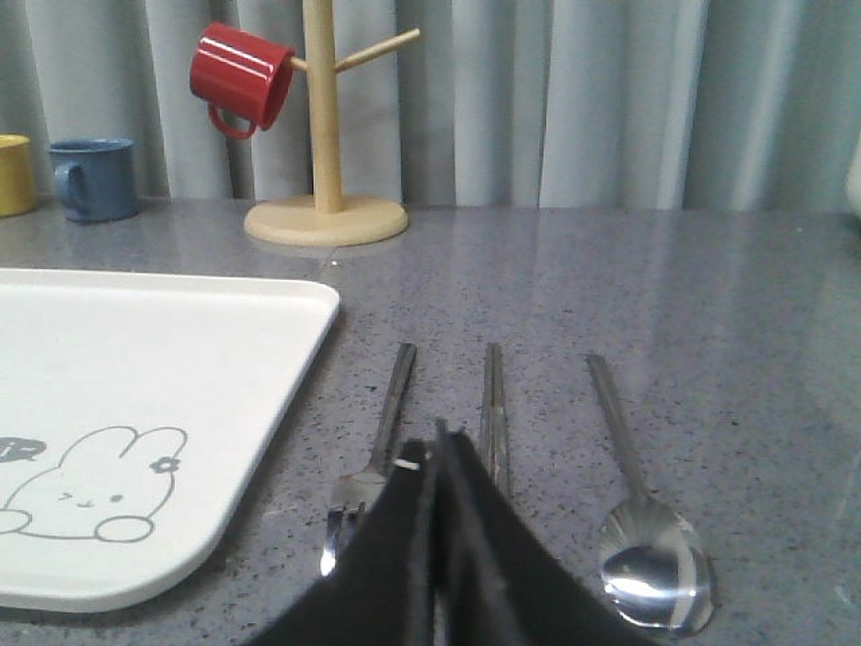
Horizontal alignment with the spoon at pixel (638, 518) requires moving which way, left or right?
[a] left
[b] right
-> [b]
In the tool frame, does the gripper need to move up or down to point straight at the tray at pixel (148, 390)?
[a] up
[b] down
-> [b]
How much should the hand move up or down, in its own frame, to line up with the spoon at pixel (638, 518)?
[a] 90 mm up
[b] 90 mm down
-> [b]
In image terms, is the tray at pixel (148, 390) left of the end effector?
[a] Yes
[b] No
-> [a]
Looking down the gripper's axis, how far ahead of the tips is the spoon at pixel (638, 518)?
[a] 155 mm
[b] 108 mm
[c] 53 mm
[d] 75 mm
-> [b]
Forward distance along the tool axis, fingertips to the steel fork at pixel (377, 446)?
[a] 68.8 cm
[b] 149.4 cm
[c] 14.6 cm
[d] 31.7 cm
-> [c]
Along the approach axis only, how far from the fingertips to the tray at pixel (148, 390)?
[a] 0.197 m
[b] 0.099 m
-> [a]
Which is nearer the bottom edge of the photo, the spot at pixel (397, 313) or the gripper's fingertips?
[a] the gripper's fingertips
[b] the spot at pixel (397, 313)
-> [a]
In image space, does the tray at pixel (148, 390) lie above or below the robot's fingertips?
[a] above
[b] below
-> [a]
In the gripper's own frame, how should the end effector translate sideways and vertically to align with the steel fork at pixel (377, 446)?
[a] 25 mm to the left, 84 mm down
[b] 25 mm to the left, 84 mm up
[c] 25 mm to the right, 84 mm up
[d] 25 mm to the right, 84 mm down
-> [a]
